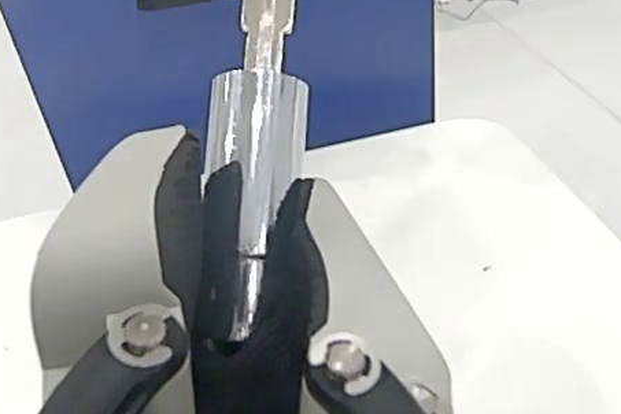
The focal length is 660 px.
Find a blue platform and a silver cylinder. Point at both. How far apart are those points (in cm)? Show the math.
Blue platform: at (107, 70), depth ≈ 65.2 cm
Silver cylinder: at (254, 106), depth ≈ 12.2 cm
Offset in the image plane ≈ 17.8 cm
Depth offset = 65.2 − 12.2 = 53.0 cm
Straight-line distance = √(offset in the image plane² + depth offset²) = √(17.8² + 53.0²) = 55.9 cm
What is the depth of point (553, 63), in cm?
189.9
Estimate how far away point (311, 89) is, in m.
0.661
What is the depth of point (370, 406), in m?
0.085
